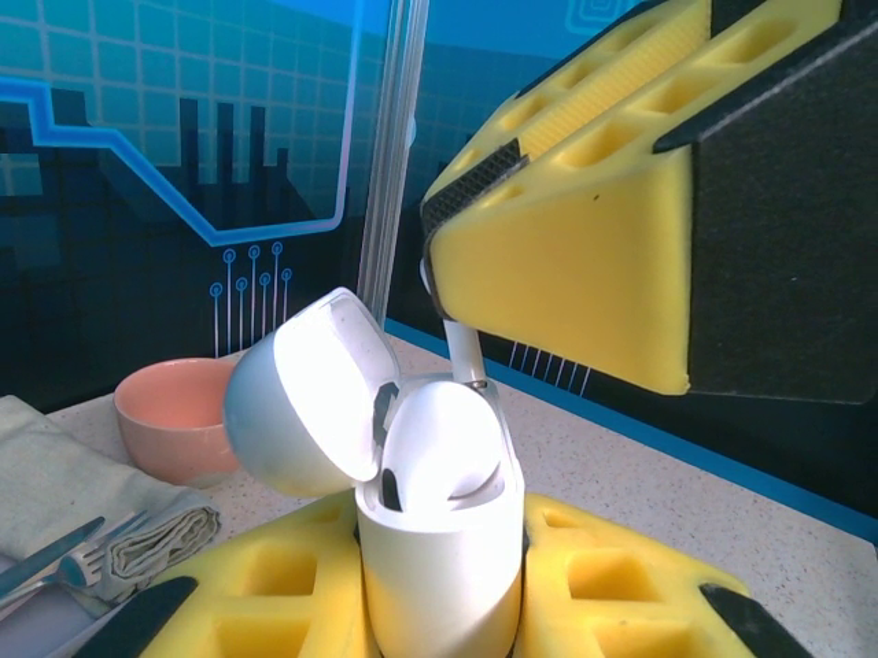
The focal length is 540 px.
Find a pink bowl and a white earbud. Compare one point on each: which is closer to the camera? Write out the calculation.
Pink bowl: pixel (169, 403), depth ~ 47.4 cm
White earbud: pixel (443, 444), depth ~ 6.5 cm
Depths: 6.5 < 47.4
Closer to the camera: white earbud
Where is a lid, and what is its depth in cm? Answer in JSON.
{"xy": [334, 355], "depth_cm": 6.9}
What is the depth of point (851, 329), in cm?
7.3
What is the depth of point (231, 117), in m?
0.574
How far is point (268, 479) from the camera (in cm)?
6.1
